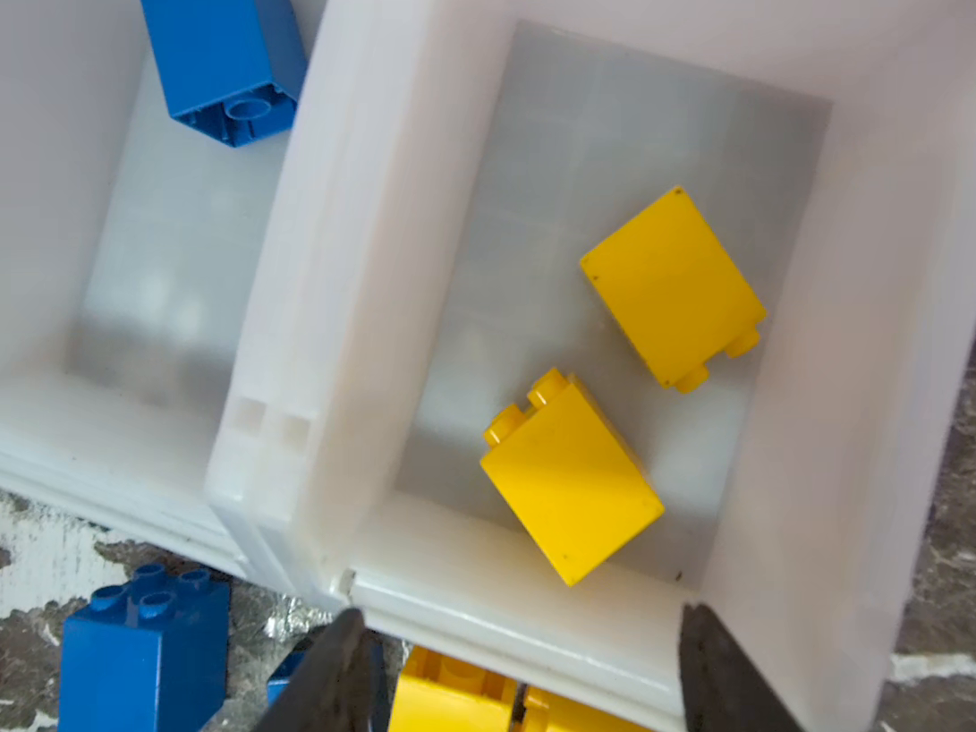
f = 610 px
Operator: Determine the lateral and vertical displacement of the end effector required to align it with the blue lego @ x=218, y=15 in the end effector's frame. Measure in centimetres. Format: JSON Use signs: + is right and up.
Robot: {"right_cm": -8.1, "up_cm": 7.8}
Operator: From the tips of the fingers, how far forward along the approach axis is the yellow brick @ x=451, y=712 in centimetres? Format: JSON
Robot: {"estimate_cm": 3.6}
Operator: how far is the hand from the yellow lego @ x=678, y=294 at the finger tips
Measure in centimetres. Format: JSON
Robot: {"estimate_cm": 8.8}
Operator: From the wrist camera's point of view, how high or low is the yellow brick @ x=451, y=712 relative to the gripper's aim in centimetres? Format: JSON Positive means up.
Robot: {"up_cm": -7.8}
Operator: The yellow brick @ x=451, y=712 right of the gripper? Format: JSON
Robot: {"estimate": false}
